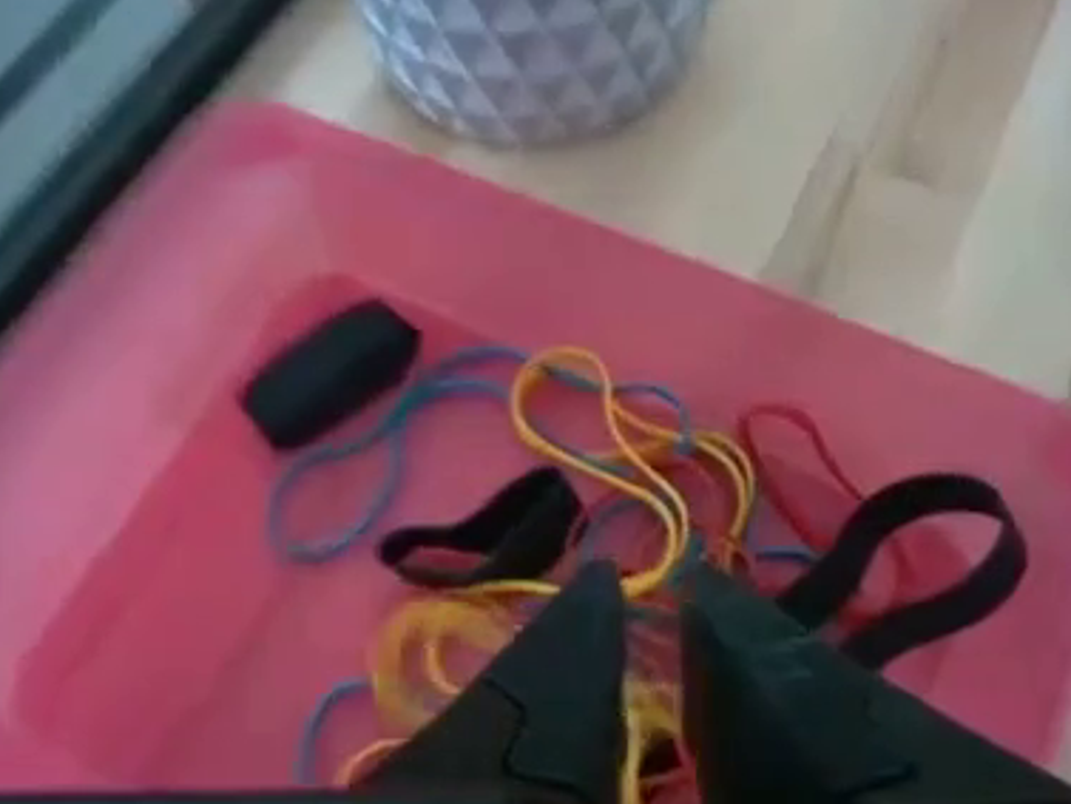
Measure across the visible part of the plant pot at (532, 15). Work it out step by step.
True size ≈ 11.1 cm
Edges: (370, 32), (700, 32)
Apparent size = 700 - 370 = 330 px
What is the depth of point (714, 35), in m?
0.35
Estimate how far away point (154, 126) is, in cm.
33.2
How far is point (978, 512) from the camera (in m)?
0.26
